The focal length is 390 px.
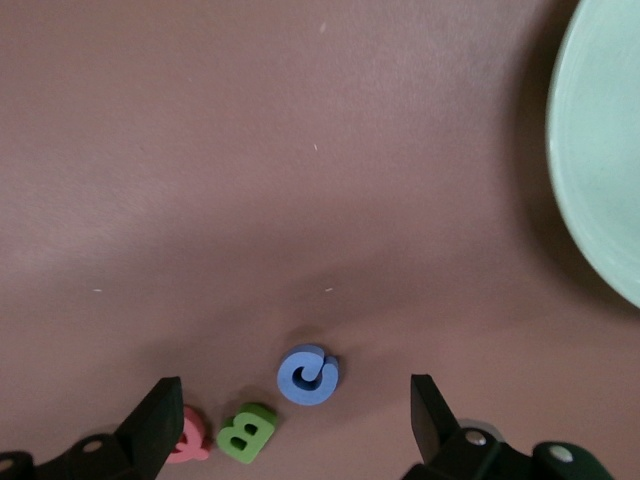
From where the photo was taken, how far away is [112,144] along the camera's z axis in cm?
18.8

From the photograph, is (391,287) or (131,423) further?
(391,287)

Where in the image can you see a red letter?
(188, 442)

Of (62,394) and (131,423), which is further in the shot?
(62,394)

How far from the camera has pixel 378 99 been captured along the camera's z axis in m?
0.180

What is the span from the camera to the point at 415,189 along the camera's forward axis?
188 millimetres

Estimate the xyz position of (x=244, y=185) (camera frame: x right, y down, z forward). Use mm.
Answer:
(-38, -28, 190)

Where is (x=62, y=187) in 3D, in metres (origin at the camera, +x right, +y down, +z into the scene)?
(-0.131, -0.027, 0.193)

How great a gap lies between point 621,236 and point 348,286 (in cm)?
13.2

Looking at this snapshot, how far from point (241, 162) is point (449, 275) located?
4.66 inches

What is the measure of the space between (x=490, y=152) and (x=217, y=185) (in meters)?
0.133

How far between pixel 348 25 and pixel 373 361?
0.167 m

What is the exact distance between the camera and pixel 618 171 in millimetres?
179

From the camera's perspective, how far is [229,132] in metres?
0.185

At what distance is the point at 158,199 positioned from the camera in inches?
7.61

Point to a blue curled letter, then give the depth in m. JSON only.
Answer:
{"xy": [307, 375], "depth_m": 0.204}

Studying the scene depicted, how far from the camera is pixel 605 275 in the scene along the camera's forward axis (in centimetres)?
16.4

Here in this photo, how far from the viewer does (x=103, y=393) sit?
0.717ft

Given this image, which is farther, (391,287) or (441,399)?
(391,287)
